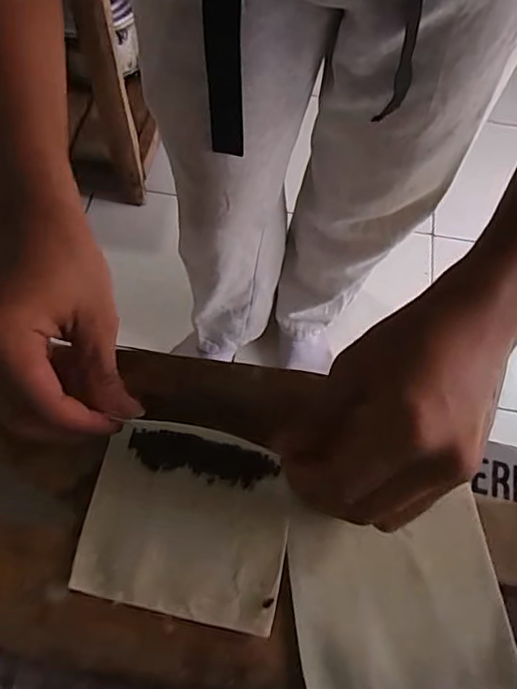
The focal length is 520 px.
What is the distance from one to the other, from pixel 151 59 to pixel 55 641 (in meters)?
0.464

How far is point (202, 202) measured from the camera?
0.583 metres

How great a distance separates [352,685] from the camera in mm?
238

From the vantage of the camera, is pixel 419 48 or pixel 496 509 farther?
pixel 419 48

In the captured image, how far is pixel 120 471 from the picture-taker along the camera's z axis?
283mm

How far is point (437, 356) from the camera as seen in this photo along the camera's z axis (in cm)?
23.1

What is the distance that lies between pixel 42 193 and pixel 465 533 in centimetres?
28.2

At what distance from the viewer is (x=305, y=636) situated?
248 millimetres

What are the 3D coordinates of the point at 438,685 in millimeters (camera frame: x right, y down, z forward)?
(82, 155, 239)

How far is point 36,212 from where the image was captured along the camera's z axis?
0.266 meters

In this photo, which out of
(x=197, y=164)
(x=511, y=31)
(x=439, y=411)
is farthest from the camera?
(x=197, y=164)

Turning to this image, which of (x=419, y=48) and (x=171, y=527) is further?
(x=419, y=48)

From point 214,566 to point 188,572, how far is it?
0.51 inches

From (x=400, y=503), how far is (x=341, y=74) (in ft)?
1.454

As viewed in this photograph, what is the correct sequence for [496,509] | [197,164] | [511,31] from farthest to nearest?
[197,164] → [511,31] → [496,509]

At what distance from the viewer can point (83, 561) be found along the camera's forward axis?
0.260 metres

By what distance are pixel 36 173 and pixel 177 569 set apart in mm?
216

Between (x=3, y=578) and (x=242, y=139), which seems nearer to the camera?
(x=3, y=578)

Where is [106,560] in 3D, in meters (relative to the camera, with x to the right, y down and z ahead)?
(-0.076, 0.108, 0.263)

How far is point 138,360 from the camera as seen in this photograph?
0.309 metres

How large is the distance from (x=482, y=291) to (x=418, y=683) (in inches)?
7.21

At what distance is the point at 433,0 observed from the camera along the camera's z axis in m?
0.415

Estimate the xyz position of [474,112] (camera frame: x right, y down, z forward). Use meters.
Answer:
(0.222, -0.238, 0.526)
